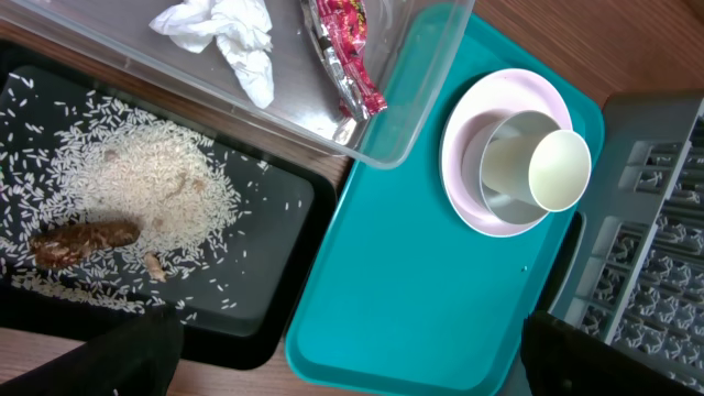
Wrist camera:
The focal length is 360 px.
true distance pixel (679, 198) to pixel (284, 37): 50.1 cm
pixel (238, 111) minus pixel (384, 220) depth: -6.8 cm
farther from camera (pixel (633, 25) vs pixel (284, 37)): Pixel (633, 25)
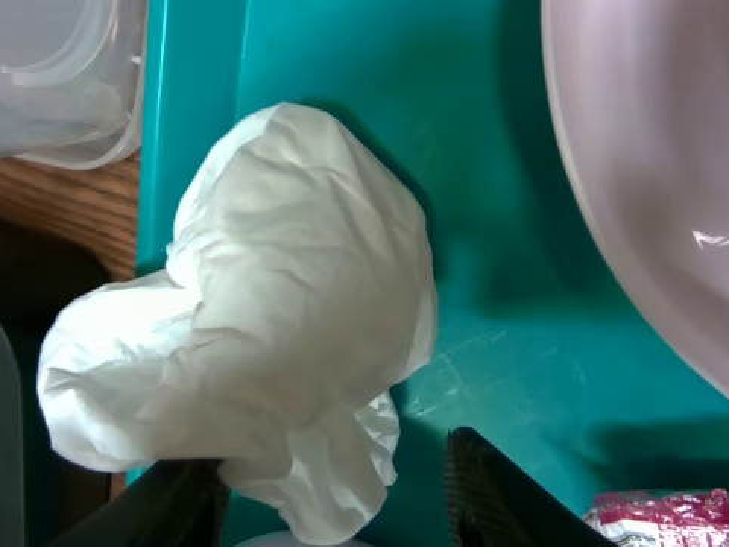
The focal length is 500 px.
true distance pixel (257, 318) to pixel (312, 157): 3.6 cm
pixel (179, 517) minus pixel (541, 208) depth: -4.5 cm
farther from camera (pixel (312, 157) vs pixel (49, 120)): Pixel (49, 120)
